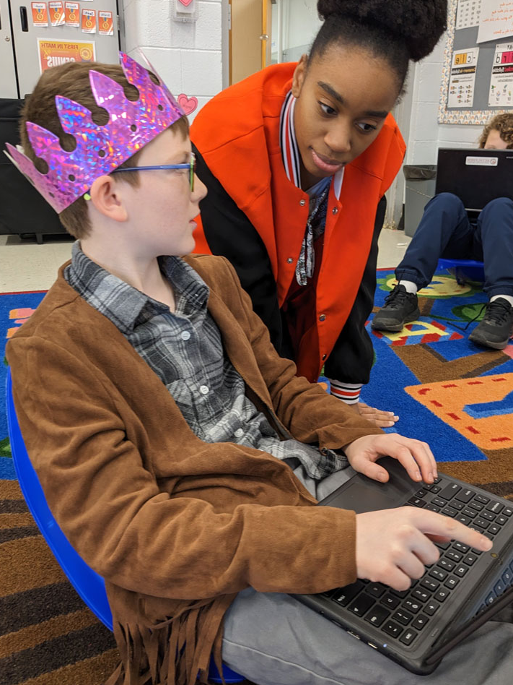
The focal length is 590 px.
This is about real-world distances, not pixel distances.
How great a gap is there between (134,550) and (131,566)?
2 cm

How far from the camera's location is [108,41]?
129 inches

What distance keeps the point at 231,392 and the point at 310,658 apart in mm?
354

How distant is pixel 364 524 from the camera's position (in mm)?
602

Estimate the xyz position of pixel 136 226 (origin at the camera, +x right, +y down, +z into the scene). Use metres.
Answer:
(-0.15, -0.14, 0.72)

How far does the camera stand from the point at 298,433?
0.90 meters

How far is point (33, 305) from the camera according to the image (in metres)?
2.24

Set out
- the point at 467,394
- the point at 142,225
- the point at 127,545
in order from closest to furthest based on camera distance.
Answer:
1. the point at 127,545
2. the point at 142,225
3. the point at 467,394

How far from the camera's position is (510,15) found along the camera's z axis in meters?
3.08

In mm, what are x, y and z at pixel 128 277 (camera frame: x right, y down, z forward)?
(-163, -82, 750)

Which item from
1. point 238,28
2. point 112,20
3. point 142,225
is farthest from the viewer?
point 238,28

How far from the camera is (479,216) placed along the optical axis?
2.38 meters

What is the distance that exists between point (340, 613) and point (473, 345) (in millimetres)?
1544

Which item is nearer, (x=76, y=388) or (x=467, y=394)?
(x=76, y=388)

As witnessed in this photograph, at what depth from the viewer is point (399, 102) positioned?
39.4 inches

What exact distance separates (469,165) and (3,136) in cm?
232

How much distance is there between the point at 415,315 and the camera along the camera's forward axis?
2.23 metres

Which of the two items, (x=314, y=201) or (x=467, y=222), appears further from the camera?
(x=467, y=222)

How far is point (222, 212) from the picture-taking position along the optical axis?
3.66ft

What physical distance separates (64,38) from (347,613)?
3.41m

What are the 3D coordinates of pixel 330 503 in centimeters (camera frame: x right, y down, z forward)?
(9, 20, 75)

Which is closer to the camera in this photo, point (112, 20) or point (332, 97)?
point (332, 97)

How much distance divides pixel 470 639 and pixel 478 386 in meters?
1.18
